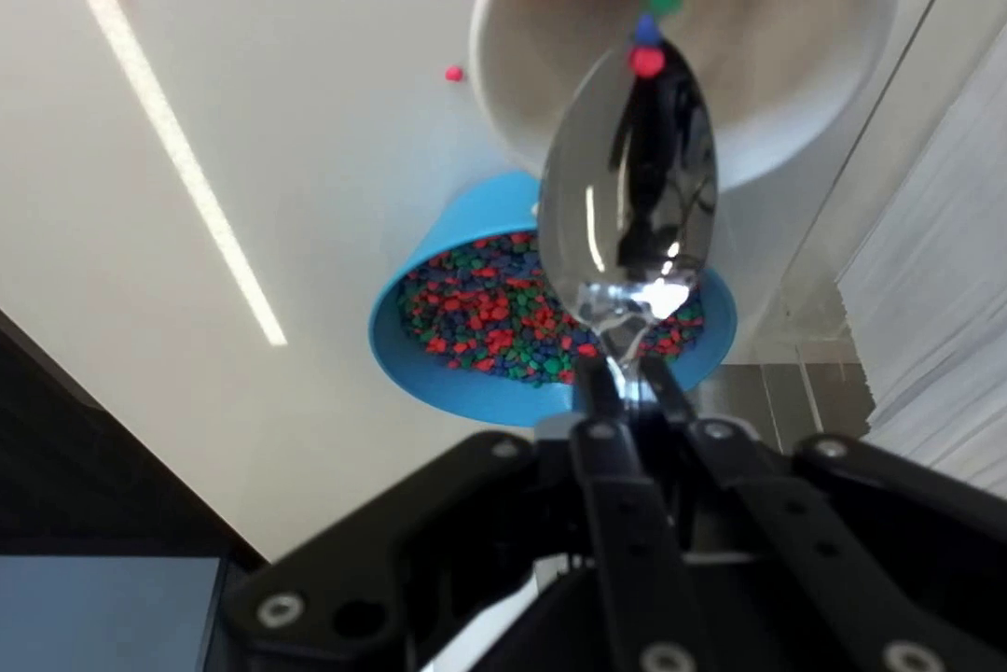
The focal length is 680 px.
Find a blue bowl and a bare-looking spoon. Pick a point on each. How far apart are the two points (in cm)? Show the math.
Blue bowl: at (487, 213), depth ≈ 28.3 cm
Bare-looking spoon: at (627, 189), depth ≈ 14.9 cm
Offset across the image ≈ 3.8 cm
Depth offset = 28.3 - 14.9 = 13.4 cm
Straight-line distance = √(offset across the image² + depth offset²) = √(3.8² + 13.4²) = 13.9 cm
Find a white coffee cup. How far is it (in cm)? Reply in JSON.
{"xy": [781, 54], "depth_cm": 17.0}
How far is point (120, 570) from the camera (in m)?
3.49
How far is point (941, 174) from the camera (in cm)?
28.5
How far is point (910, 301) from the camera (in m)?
0.31
